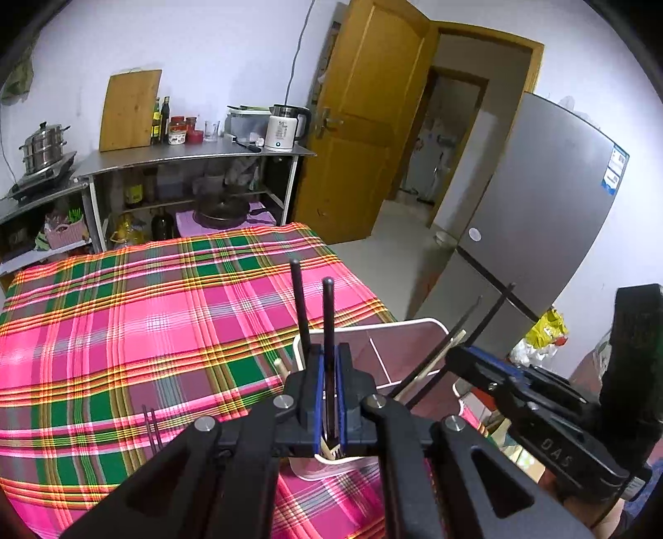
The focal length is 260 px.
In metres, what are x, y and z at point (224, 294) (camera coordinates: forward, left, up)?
(0.377, 0.160, -0.014)

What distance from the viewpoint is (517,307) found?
0.81 metres

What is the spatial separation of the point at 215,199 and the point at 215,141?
12.84 inches

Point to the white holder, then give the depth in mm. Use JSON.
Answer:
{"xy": [414, 328], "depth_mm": 229}

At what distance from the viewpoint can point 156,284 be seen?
34.5 centimetres

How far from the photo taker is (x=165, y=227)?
1242 mm

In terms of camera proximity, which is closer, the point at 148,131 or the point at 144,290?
the point at 144,290

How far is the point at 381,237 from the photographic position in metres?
2.26

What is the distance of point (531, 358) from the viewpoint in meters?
0.87

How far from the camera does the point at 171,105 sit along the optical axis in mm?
914

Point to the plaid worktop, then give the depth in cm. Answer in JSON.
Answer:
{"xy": [145, 315], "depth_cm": 29.5}

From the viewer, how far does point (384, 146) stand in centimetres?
157.1

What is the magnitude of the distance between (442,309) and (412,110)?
1.42 metres

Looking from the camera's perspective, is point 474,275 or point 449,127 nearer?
point 474,275

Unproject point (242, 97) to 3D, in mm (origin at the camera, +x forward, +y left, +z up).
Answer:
(1127, 492, 1090)

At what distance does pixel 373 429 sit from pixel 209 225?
4.255 ft

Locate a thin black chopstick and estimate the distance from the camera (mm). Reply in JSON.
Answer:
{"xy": [328, 324], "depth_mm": 105}

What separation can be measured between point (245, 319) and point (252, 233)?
247mm

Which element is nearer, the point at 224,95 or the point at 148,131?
the point at 148,131

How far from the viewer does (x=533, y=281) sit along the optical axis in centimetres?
73.5
